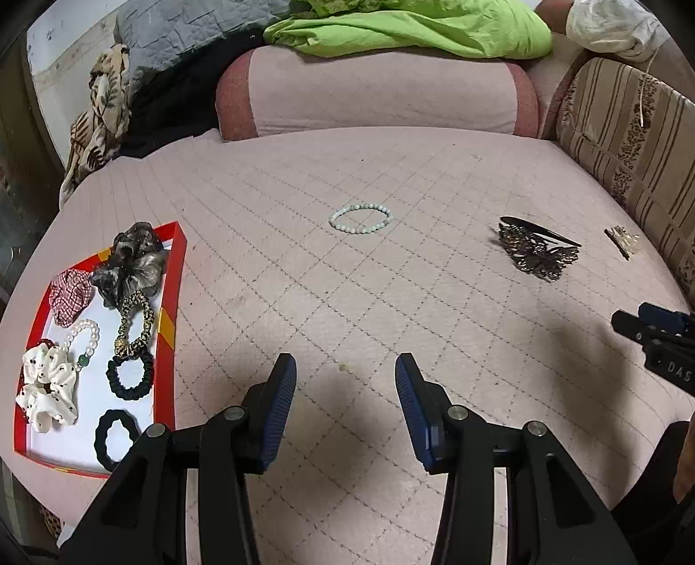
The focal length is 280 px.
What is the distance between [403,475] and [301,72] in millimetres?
648

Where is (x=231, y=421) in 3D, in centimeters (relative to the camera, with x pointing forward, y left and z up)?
(6.9, 3.4, -4.1)

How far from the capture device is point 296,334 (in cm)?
21.2

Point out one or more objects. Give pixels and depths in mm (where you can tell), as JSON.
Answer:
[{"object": "green blanket", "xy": [406, 24]}, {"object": "pale bead bracelet", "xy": [361, 217]}, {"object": "red-rimmed tray", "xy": [170, 298], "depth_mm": 214}, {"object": "grey pillow", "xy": [179, 31]}, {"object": "pink bolster", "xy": [380, 96], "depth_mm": 480}]

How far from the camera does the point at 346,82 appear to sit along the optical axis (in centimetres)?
45.9

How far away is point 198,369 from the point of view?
0.622 feet

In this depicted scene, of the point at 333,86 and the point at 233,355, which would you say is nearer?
the point at 233,355

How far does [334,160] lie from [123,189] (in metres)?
0.44

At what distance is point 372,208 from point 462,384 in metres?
0.22

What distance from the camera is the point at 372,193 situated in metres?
0.33

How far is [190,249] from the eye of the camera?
0.28 meters

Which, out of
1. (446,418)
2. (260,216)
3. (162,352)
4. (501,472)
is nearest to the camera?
(446,418)

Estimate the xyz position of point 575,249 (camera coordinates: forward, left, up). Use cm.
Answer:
(22.3, -24.9, 3.8)

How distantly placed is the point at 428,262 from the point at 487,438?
0.21m

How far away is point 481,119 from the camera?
508 millimetres

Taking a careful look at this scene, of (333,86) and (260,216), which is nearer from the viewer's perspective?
(260,216)

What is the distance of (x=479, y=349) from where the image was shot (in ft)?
0.65

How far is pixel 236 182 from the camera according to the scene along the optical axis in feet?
1.21
